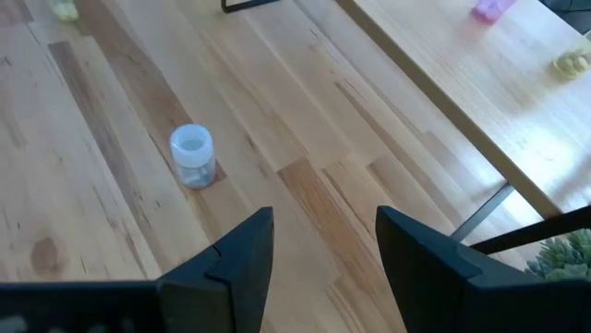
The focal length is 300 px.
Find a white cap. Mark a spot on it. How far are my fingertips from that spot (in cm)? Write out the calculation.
Where the fingertips would meet: at (330, 219), depth ≈ 10.9 cm
White cap: at (191, 141), depth ≈ 23.8 cm
Ahead = object depth − fingertip depth = 23.8 − 10.9 = 12.9 cm
Right of the fingertips ≈ -9.8 cm
Down from the fingertips ≈ -3.9 cm
Straight-line distance = √(ahead² + right² + down²) = √(12.9² + (-9.8)² + (-3.9)²) = 16.7 cm
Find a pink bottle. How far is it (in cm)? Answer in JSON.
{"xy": [491, 13], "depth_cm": 24.5}
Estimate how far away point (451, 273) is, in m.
0.06
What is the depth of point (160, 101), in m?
0.31
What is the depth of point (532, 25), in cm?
26.2
